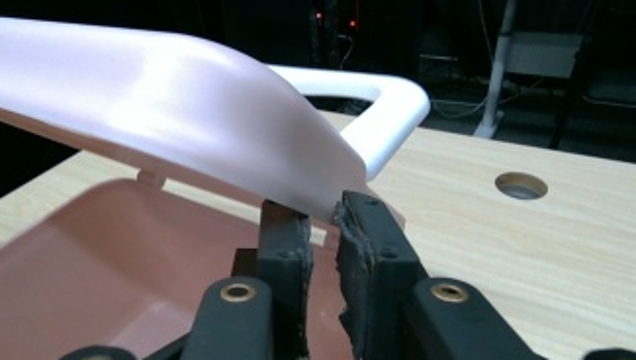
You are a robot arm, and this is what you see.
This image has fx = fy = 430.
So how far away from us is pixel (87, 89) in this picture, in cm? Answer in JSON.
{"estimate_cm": 9.3}

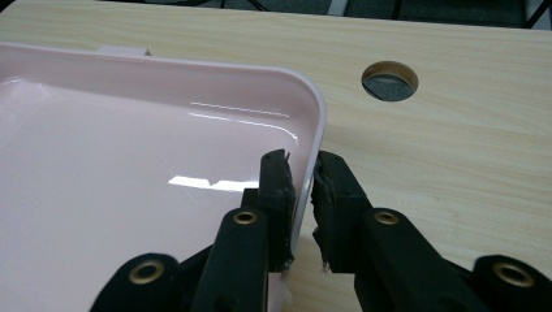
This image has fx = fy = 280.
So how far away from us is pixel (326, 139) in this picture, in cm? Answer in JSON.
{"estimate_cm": 23.9}

